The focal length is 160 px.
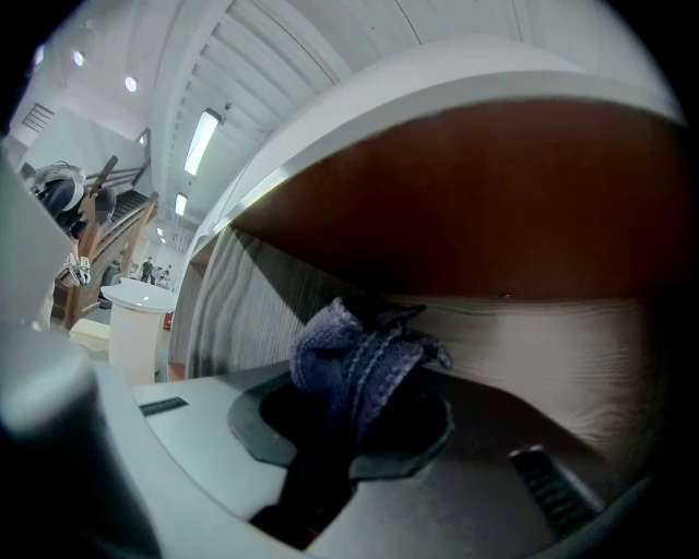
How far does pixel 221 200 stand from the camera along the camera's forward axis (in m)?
1.63

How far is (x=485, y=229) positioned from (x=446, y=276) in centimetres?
4.8

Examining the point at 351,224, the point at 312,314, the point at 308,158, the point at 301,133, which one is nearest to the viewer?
the point at 308,158

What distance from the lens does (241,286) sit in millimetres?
72

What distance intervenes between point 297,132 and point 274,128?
1.25 metres

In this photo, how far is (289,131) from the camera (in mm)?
789

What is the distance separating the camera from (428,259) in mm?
69

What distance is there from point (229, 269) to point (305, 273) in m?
0.05

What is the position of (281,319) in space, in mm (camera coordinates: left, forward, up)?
(39, 90, -25)

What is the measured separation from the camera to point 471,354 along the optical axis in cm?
10.4

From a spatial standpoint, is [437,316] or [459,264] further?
[437,316]

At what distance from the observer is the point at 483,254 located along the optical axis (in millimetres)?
54

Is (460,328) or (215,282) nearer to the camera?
(215,282)

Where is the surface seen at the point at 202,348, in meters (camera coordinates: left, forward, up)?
(0.063, 0.055, -0.032)

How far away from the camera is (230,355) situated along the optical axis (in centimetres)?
6.5

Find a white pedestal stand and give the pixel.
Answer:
(135, 319)

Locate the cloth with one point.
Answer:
[362, 360]

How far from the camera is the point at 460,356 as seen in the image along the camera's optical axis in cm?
10.8
